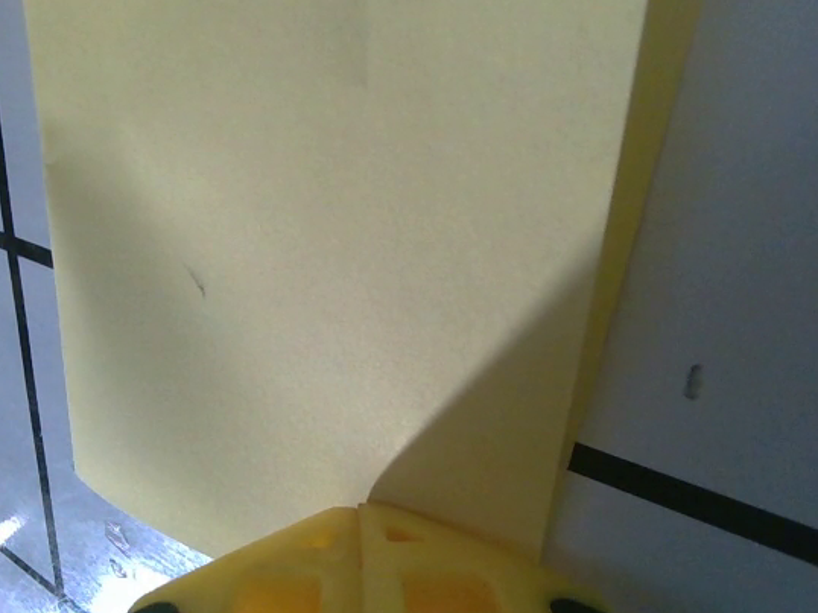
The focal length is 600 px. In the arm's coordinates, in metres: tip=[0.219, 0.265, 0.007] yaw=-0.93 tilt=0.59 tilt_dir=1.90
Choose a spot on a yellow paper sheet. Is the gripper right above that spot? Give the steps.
Yellow paper sheet: pixel (332, 158)
Going straight down, the gripper lands at: (361, 536)
Offset right in the picture ≈ -0.001 m
Offset up in the picture ≈ 0.057 m
Picture right, in the arm's axes = (cos(yaw), sin(yaw)) = (cos(-0.93), sin(-0.93)) = (0.598, -0.802)
Picture up, in the arm's axes = (-sin(yaw), cos(yaw)) = (0.802, 0.598)
Move = offset right × picture right + offset up × picture up = -0.001 × (0.598, -0.802) + 0.057 × (0.802, 0.598) = (0.045, 0.035) m
New position = tip + move = (0.219, 0.265) + (0.045, 0.035) = (0.264, 0.300) m
Distance to move = √(0.045² + 0.035²) = 0.057 m
Lined up (within 0.02 m)? 0.057 ≥ 0.02, so no
